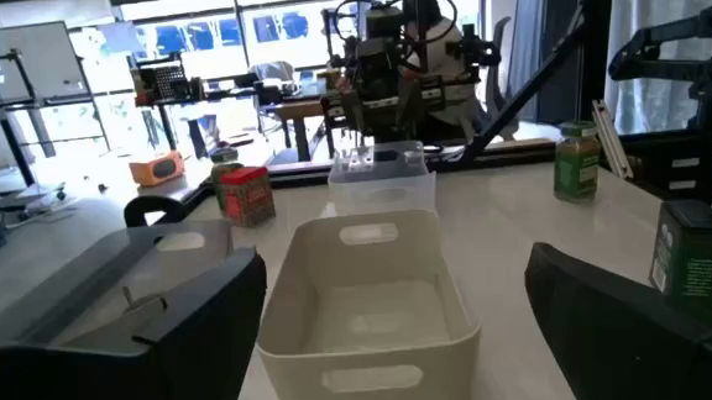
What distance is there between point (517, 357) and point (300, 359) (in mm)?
149

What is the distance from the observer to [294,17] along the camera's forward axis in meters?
3.029

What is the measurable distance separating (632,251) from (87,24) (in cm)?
395.5

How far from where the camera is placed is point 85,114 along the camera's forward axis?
10.300 ft

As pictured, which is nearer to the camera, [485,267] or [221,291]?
[221,291]

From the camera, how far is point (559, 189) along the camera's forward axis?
1.825 feet

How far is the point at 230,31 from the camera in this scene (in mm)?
3075

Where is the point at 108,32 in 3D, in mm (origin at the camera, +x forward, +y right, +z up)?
(3093, -1934, 1307)

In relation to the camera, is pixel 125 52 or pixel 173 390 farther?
pixel 125 52

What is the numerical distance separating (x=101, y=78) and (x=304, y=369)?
372.2 centimetres

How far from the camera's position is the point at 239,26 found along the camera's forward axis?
3064 millimetres

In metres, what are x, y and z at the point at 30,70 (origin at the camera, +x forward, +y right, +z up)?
(2.632, -2.161, 0.857)

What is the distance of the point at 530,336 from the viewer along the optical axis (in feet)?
0.946

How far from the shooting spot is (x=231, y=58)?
10.310ft

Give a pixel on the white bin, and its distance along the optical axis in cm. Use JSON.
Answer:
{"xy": [367, 293], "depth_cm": 39.7}

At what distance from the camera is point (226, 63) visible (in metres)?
3.154

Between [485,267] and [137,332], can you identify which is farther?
[485,267]

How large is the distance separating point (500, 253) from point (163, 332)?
1.257 feet
